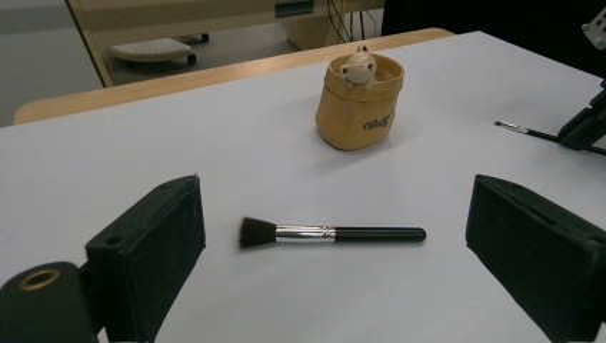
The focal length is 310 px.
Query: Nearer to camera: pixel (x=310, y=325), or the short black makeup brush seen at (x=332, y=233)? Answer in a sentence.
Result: I'd say pixel (x=310, y=325).
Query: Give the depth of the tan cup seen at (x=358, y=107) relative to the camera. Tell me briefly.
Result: Approximately 295 millimeters.
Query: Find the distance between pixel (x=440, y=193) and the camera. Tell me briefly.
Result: Roughly 290 millimeters from the viewpoint.
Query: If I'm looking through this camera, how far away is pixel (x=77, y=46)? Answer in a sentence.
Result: It's roughly 1146 millimeters from the lens.
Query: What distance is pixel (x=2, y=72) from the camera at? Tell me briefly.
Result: About 1056 millimeters from the camera.
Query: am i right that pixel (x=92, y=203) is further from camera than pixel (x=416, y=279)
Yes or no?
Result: yes
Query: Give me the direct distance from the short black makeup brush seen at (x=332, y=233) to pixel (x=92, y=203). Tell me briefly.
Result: About 207 millimeters.
